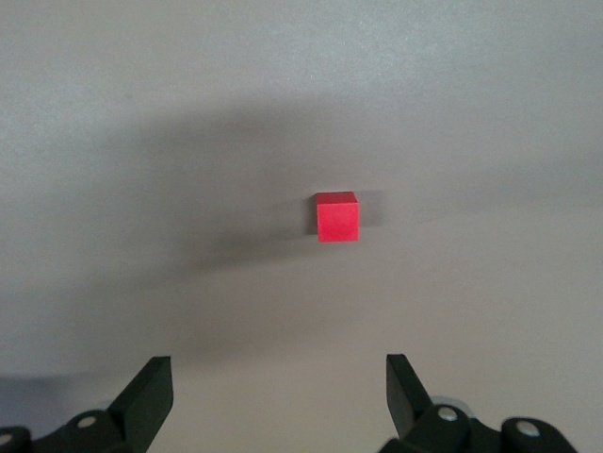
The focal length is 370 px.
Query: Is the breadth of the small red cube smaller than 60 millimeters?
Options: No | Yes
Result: Yes
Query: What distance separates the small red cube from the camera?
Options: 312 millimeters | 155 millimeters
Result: 312 millimeters
